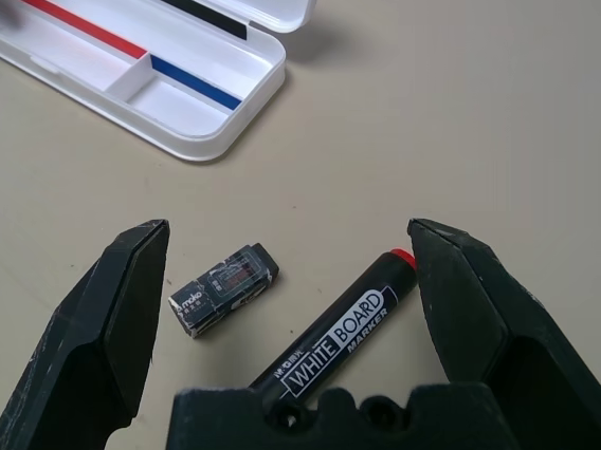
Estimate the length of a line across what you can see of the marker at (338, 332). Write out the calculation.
True size: about 1.8 cm
Edge pixels: (320, 315), (356, 350)
Size in the image = sqrt((356 - 320)^2 + (350 - 315)^2) = 50 px
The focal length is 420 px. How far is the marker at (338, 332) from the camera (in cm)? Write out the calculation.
Depth = focal length * true size / size in the image = 420 * 1.8 / 50 = 15.1 cm
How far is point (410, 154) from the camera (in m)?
0.20
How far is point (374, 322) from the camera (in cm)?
15.9
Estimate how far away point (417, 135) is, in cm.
20.9
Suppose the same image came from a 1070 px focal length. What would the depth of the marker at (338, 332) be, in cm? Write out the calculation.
Depth = focal length * true size / size in the image = 1070 * 1.8 / 50 = 38.5 cm
